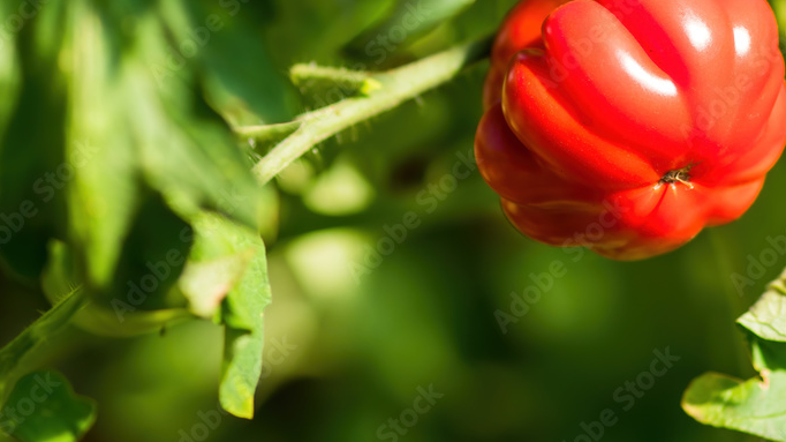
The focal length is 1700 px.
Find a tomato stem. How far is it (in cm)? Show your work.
Location: (362, 104)
Edge pixels: (254, 169), (491, 39)
Size in the image = sqrt((491 - 254)**2 + (169 - 39)**2) = 270 px
Actual size ~ 6.0 cm
Distance = focal length * actual size / size in the image = 1700 * 6.0 / 270 = 37.8 cm
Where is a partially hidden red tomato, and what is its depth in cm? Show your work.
Location: (634, 109)
Edge pixels: (491, 187), (777, 28)
Size in the image = sqrt((777 - 491)**2 + (187 - 28)**2) = 327 px
Actual size ~ 7.0 cm
Distance = focal length * actual size / size in the image = 1700 * 7.0 / 327 = 36.4 cm
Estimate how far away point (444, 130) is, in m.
0.501
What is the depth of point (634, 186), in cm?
36.3
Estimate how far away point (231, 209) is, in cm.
37.3
